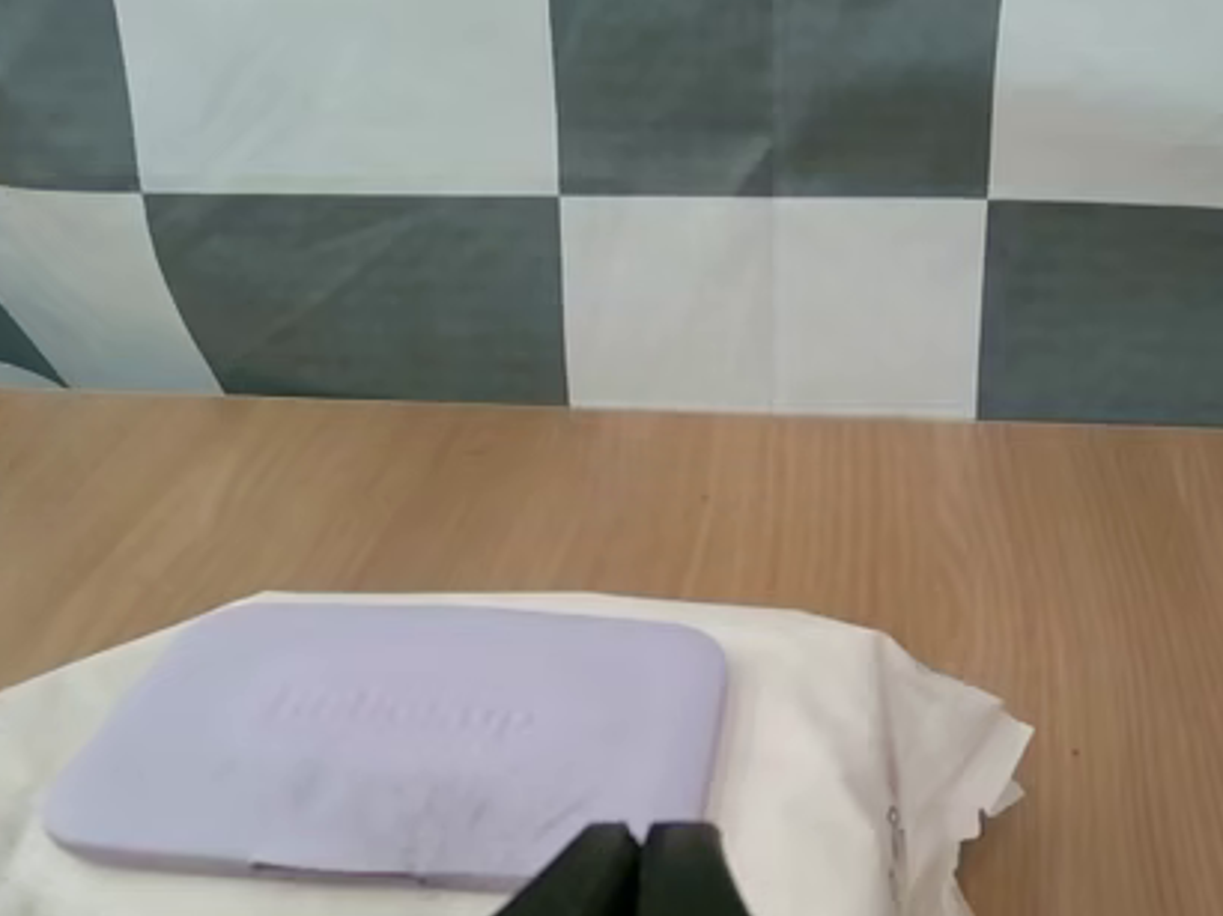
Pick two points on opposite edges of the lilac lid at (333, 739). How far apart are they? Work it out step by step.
True size ≈ 10.9 cm
Opposite edges: (101, 726), (715, 762)
Size in pixels = sqrt((715 - 101)^2 + (762 - 726)^2) = 615 px
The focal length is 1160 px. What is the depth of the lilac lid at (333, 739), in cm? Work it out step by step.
Depth = focal length * true size / size in pixels = 1160 * 10.9 / 615 = 20.6 cm
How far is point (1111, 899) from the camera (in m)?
0.26
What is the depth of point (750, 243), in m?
0.42
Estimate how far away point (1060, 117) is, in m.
0.39
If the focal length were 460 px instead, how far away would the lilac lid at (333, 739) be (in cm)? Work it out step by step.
Depth = focal length * true size / size in pixels = 460 * 10.9 / 615 = 8.2 cm
